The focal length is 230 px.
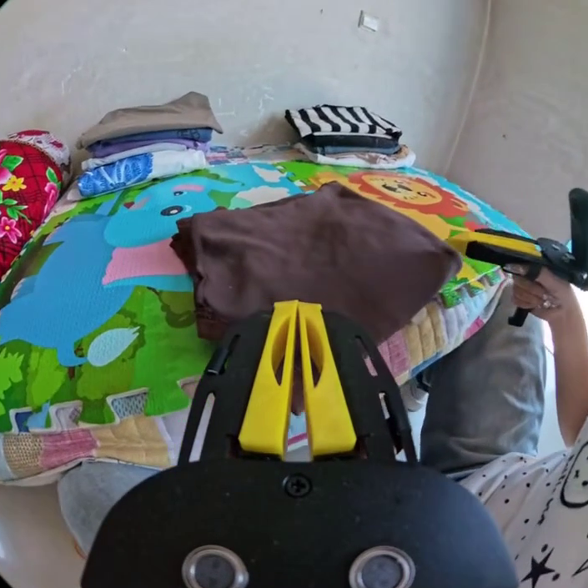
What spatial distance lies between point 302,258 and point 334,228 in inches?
3.98

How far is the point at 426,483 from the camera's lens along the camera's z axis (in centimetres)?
4.0

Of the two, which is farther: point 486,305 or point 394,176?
point 394,176

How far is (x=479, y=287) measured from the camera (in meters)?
0.399

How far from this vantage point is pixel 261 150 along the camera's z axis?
43.03 inches

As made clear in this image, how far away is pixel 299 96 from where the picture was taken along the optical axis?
1.000 metres

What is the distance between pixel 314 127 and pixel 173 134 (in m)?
0.528

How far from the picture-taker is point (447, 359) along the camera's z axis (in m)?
0.540

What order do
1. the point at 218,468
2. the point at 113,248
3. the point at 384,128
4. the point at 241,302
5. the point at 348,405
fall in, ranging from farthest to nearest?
the point at 384,128
the point at 113,248
the point at 241,302
the point at 348,405
the point at 218,468

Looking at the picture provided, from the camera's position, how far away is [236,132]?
3.436ft

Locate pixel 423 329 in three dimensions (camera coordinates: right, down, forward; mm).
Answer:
(218, 60, 356)

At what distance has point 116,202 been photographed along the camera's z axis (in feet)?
1.837

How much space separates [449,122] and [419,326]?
83.94 inches

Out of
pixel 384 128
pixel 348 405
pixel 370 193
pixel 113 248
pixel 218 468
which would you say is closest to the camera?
pixel 218 468

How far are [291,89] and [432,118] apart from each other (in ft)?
3.969

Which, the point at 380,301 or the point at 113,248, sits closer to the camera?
the point at 380,301

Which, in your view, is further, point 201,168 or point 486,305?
point 201,168

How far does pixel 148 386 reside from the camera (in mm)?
227

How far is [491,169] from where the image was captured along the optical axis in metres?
1.393

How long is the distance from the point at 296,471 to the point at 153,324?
0.299m

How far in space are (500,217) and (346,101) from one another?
1.068 metres

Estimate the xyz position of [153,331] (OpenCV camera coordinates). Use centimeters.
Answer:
(-18.5, 4.8, 27.4)

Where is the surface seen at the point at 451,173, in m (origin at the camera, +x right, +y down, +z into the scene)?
(1.504, -1.180, 1.766)
